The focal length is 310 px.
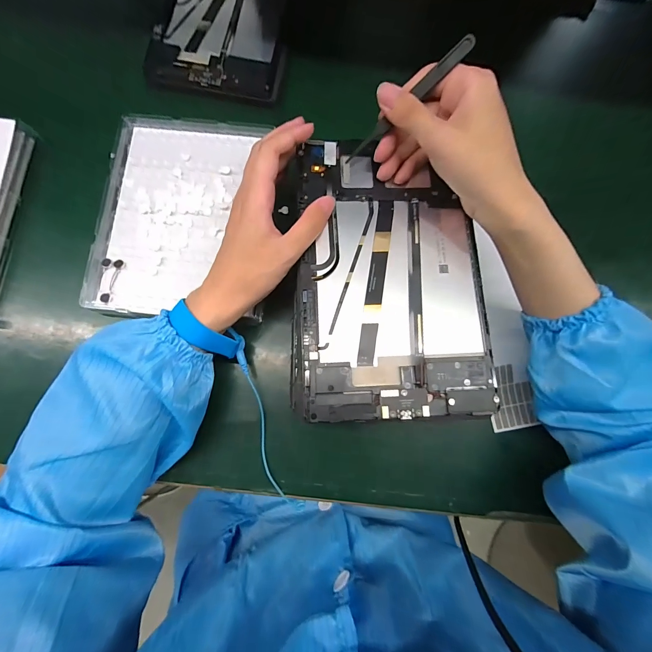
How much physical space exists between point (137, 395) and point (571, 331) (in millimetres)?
333

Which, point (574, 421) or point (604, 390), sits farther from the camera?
point (574, 421)

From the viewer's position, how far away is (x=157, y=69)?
0.368 meters

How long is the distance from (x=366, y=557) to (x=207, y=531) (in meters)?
0.212

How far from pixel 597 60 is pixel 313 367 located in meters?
0.954

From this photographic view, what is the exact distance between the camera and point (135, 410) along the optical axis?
239mm

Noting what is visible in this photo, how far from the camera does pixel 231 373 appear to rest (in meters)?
0.332

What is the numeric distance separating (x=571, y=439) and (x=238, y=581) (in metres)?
0.318

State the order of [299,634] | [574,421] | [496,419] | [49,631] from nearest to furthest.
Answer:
1. [49,631]
2. [299,634]
3. [574,421]
4. [496,419]

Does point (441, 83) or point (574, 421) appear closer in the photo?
point (441, 83)

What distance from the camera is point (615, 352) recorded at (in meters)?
0.224

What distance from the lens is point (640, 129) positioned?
0.637m

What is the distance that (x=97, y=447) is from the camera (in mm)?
230

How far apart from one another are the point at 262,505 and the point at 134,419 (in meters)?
0.250

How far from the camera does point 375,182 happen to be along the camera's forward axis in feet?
0.895

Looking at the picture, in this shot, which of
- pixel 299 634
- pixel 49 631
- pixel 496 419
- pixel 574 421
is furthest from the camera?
pixel 496 419

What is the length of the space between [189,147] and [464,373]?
0.353 m

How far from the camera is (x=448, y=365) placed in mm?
241

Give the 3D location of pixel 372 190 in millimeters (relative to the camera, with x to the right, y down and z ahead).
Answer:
(40, -117, 271)

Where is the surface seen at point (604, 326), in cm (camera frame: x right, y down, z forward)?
(19.9, 0.0, 22.5)

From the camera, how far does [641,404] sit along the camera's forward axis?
0.755 ft

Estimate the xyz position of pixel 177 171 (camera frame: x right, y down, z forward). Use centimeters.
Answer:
(-15.8, -16.4, 33.3)

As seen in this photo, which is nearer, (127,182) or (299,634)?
(299,634)
